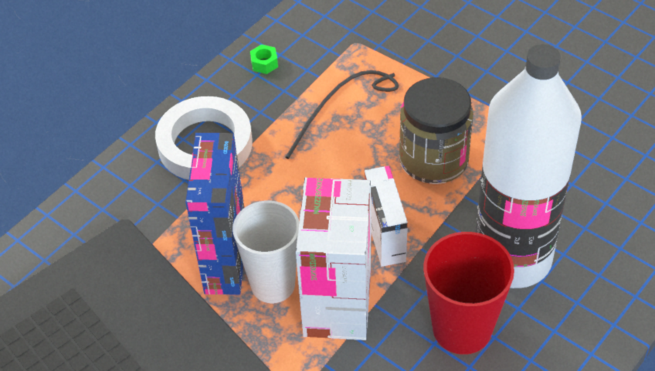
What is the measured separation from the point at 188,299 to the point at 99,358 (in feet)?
0.370

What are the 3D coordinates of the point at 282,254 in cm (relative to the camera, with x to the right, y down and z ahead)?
(-4.6, 7.0, 120.3)

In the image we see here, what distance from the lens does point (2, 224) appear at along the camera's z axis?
237.3 cm

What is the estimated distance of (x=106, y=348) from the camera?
1239mm

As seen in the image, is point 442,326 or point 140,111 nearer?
point 442,326

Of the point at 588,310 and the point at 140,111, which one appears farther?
the point at 140,111

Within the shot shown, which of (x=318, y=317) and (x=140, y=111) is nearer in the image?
(x=318, y=317)

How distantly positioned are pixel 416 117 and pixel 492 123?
0.625 ft

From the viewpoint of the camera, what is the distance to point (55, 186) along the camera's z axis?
7.973ft

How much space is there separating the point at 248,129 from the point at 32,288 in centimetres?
31.2

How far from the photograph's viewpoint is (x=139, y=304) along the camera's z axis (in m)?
1.274

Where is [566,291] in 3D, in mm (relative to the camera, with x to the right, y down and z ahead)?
(259, 115, 1281)

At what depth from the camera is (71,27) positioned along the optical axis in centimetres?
272.5

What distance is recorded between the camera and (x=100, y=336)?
1249 millimetres

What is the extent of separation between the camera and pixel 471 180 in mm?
1380

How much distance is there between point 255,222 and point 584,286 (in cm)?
36.4

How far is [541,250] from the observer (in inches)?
48.82
